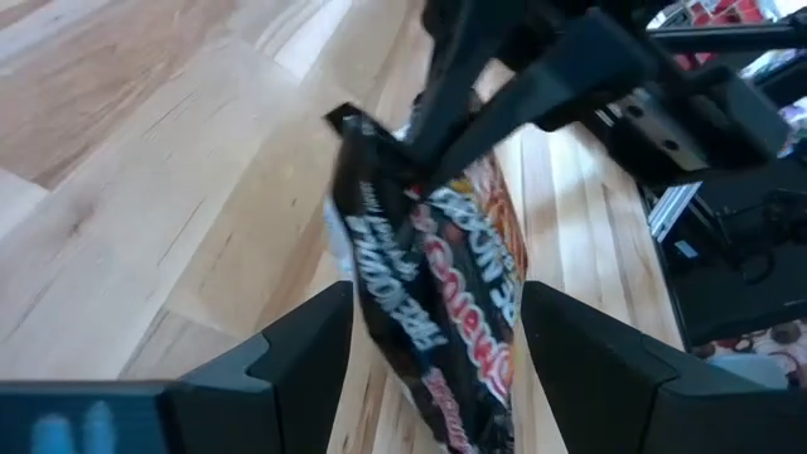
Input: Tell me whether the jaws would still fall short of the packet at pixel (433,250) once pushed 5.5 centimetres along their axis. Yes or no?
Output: no
